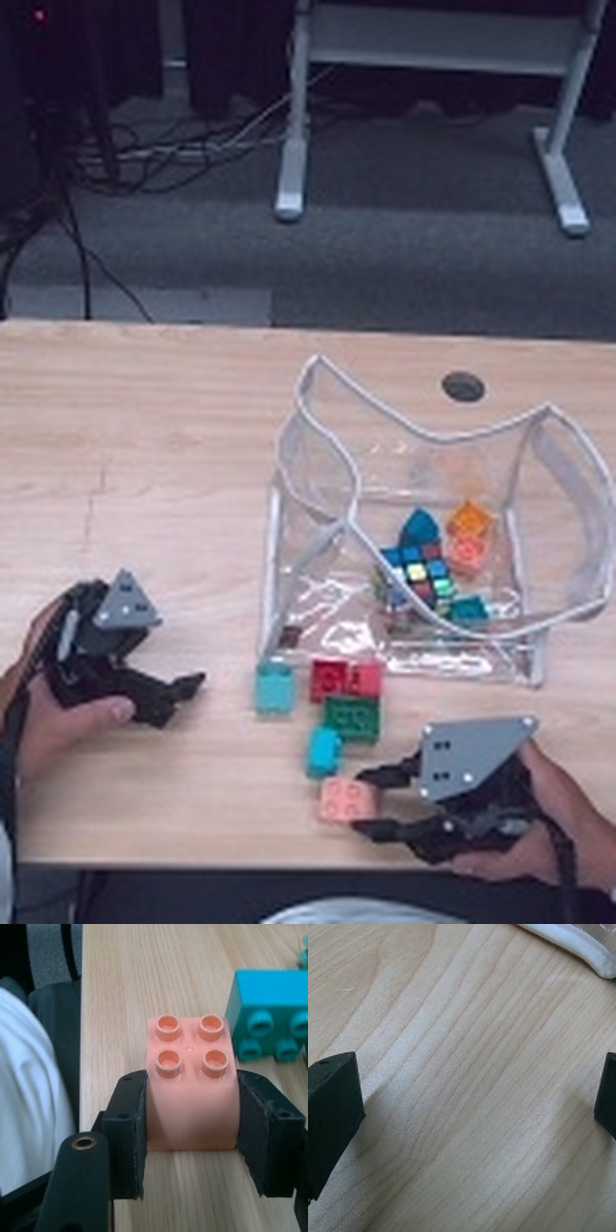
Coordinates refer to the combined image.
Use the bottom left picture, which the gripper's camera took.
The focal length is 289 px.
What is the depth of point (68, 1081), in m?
0.189
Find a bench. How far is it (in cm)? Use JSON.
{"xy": [152, 969], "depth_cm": 15.9}
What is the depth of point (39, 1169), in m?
0.138
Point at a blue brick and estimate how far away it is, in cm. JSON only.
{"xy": [276, 1007], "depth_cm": 10.1}
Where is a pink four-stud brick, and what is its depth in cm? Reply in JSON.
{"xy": [192, 1079], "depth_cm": 8.4}
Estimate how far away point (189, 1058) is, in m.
0.089
